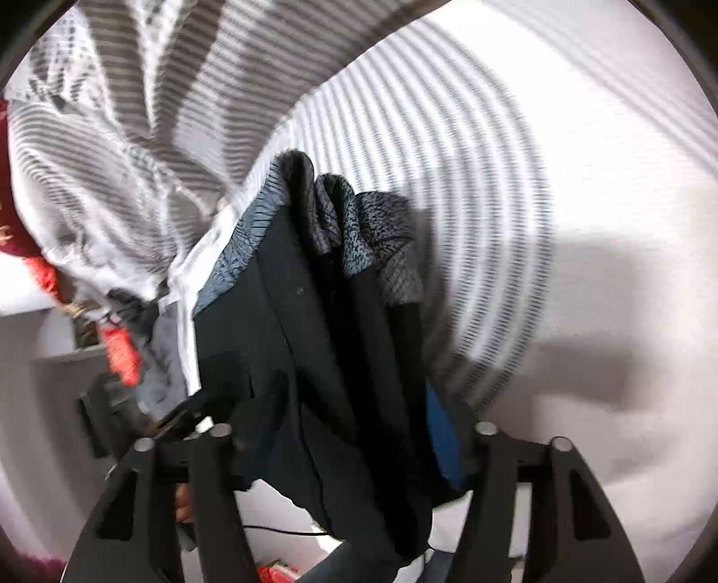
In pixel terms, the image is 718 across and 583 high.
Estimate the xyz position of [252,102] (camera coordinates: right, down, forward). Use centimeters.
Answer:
(-12.2, -23.0, 24.2)

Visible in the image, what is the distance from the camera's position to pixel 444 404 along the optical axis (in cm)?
9.1

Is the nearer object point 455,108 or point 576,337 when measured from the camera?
point 576,337

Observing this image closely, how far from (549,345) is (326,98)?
30.0 cm

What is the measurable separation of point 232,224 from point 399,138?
1.088ft

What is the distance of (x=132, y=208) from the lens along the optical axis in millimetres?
359

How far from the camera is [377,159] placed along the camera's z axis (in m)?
0.198

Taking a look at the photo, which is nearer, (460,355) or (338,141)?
(460,355)

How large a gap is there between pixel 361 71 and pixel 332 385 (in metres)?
0.280

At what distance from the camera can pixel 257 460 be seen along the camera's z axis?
7.0 centimetres

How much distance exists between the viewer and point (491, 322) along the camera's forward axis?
13.8 cm

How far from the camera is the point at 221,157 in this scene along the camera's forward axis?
311 millimetres

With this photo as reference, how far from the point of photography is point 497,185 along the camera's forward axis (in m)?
0.133

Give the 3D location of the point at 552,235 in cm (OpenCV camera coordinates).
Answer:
(10.0, -3.4, 11.3)

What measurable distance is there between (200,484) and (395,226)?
0.411ft

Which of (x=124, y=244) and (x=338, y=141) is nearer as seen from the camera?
(x=338, y=141)

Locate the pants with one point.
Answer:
(305, 314)

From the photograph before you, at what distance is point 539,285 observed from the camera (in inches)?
4.71
